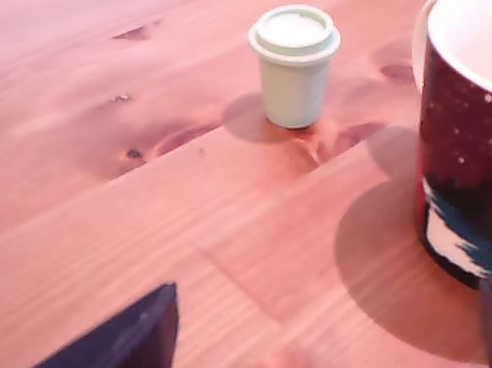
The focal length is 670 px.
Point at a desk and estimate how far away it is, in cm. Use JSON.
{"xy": [43, 12], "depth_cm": 35.4}
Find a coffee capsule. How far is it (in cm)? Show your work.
Pixel: (295, 67)
Edges: (287, 6), (314, 123)
Size in the image = sqrt((314 - 287)^2 + (123 - 6)^2) = 120 px
Real size: about 5.0 cm
Depth = focal length * real size / size in the image = 670 * 5.0 / 120 = 27.9 cm
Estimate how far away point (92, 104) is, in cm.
29.3
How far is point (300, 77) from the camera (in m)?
0.264
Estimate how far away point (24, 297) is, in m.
0.213
